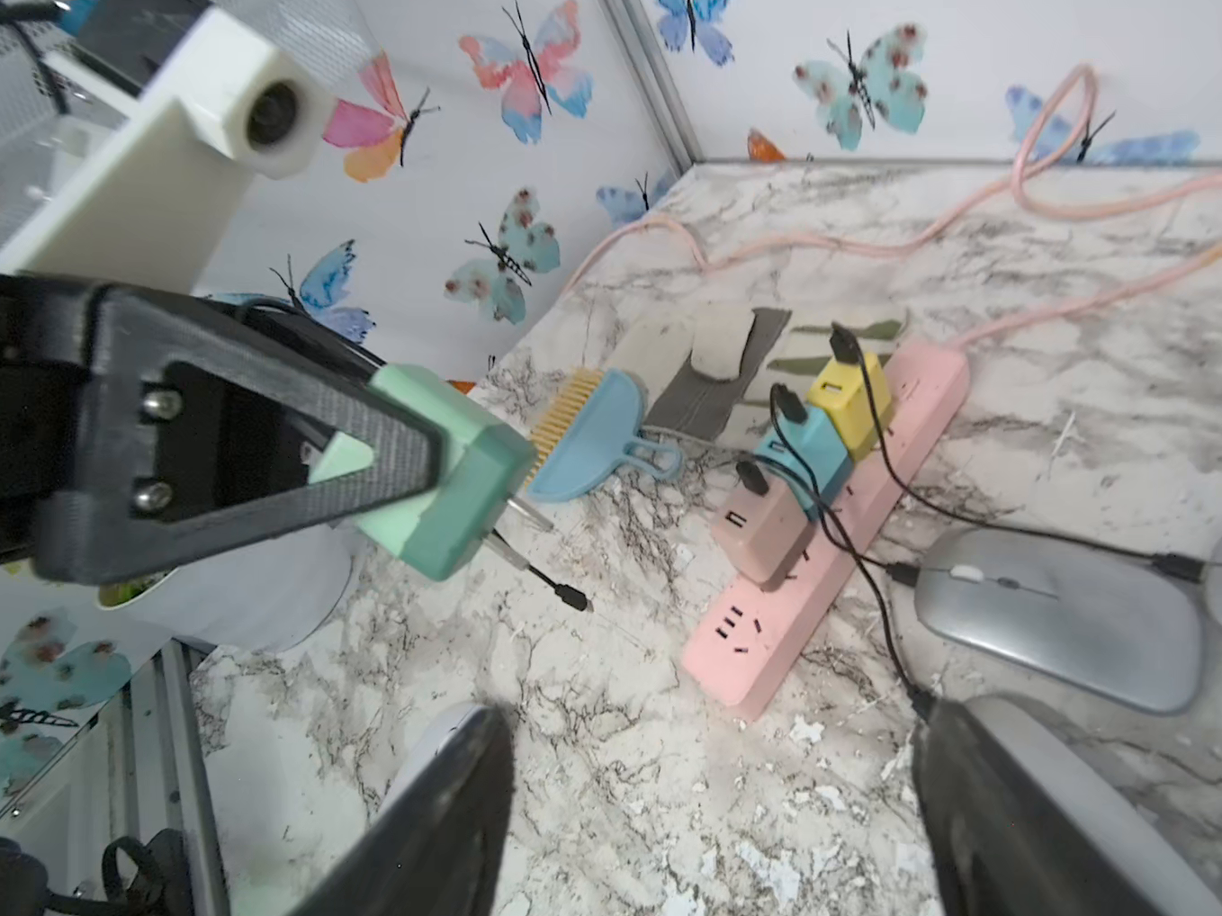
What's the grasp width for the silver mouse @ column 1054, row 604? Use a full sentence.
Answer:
The true width of the silver mouse @ column 1054, row 604 is 55 mm.
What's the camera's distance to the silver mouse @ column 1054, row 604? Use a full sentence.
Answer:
The range from the camera to the silver mouse @ column 1054, row 604 is 259 mm.
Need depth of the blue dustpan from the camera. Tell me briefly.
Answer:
The depth at the blue dustpan is 474 mm.
